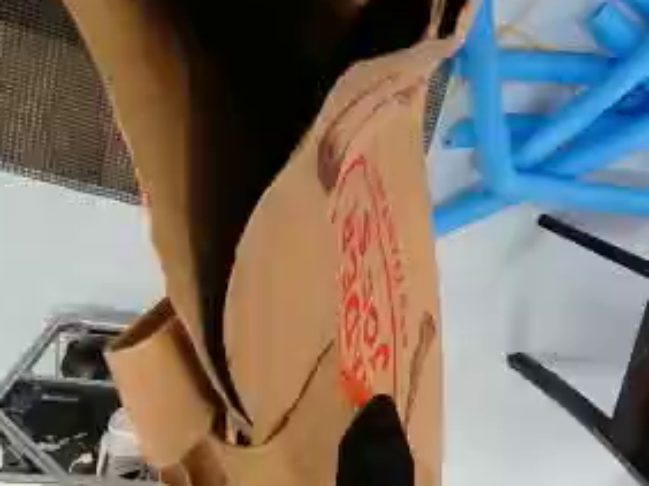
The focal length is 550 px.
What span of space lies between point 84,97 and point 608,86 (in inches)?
37.56

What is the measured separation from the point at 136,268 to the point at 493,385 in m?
0.928

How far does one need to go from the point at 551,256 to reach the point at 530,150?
13.63 inches

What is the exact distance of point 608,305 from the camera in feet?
4.564

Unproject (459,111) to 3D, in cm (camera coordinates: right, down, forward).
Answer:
(28.5, -27.5, 119.4)

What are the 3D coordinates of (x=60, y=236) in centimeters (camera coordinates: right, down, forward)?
(-54.9, -1.2, 114.1)

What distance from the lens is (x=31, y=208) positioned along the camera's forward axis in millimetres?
1117

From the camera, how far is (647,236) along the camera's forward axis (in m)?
1.356

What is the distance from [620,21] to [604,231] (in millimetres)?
490

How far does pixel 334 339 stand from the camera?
166 mm

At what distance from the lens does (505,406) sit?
142.6cm

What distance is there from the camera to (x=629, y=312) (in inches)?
55.30

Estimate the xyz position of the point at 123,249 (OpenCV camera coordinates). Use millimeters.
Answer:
(-429, 18, 1167)

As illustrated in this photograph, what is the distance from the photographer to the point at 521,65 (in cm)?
112.7

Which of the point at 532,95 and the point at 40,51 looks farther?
the point at 532,95

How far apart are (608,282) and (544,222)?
27.7cm

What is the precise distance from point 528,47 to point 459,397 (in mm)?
832

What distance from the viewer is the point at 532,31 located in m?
1.155

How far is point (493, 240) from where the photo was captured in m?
1.296
